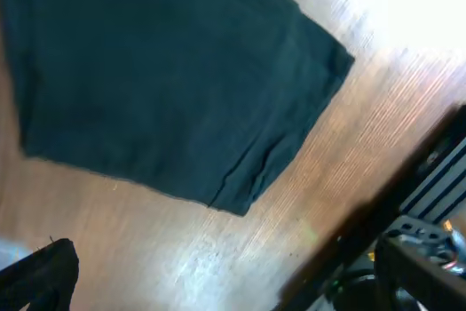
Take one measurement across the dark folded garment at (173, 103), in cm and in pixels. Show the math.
Actual size ~ 22.9 cm
Edge pixels: (16, 103), (327, 103)
Size in the image = 327 - 16 = 311 px
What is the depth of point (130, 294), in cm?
32.3
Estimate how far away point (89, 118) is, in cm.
20.4
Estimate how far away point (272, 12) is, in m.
0.173
